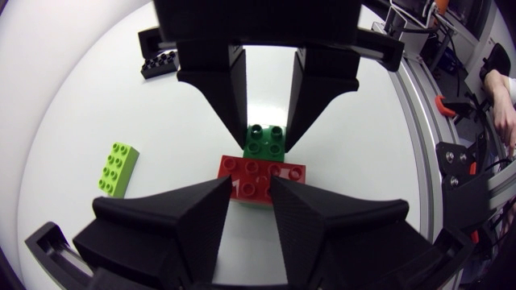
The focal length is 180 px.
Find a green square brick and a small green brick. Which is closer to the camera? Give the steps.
Green square brick: pixel (264, 147), depth ≈ 13.7 cm
Small green brick: pixel (117, 170), depth ≈ 16.2 cm
Comparison: 13.7 < 16.2
Closer: green square brick
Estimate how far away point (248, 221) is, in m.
0.150
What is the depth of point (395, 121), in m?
0.184
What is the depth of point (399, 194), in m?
0.140
